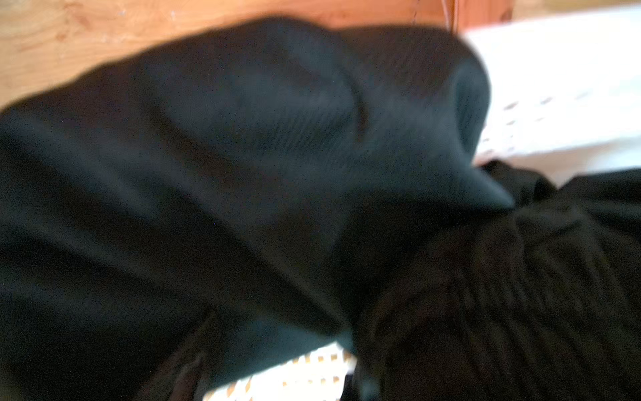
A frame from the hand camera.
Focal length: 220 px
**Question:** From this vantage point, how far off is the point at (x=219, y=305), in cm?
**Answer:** Approx. 8.8 centimetres.

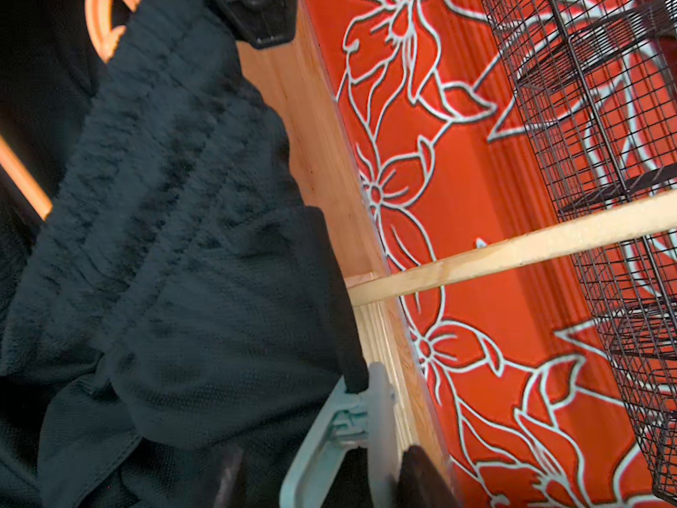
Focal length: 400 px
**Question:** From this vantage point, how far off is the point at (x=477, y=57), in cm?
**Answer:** Approx. 49.1 centimetres.

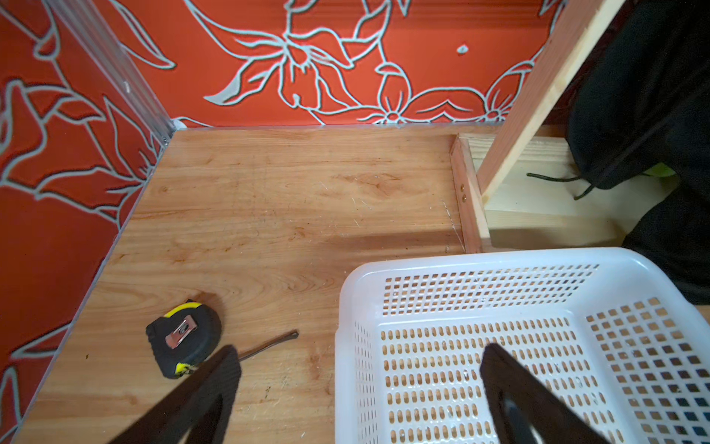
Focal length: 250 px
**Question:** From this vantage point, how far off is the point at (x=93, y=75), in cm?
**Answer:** Approx. 39.8 centimetres.

